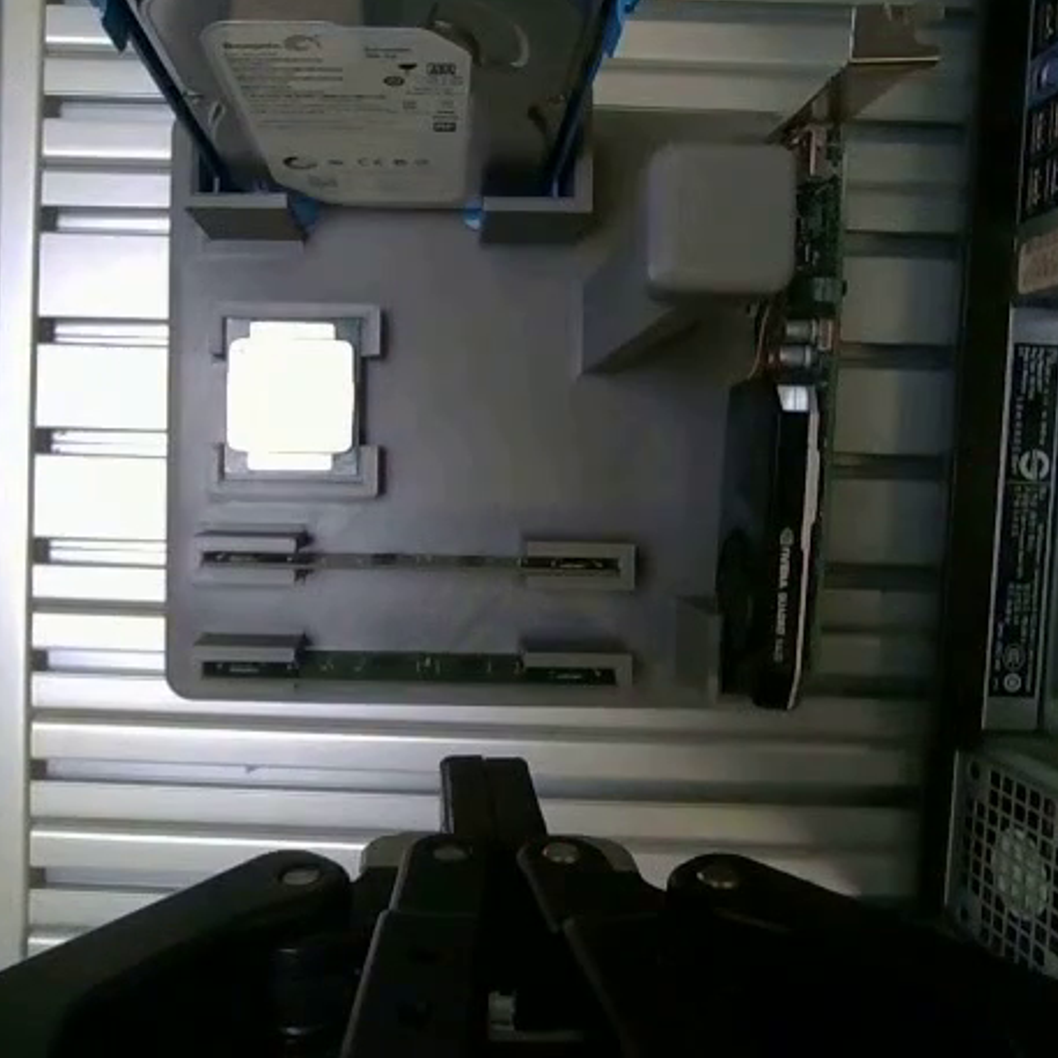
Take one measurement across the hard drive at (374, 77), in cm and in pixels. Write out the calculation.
True size: about 10.1 cm
Endpoints: (170, 77), (589, 77)
Size in the image = 589 - 170 = 419 px
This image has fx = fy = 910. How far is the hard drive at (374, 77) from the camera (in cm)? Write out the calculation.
Distance = focal length * true size / size in the image = 910 * 10.1 / 419 = 21.9 cm
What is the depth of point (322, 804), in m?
0.328
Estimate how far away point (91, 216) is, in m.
0.327
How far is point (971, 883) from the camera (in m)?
0.308
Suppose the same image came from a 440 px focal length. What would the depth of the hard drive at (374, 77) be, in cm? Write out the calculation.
Distance = focal length * true size / size in the image = 440 * 10.1 / 419 = 10.6 cm
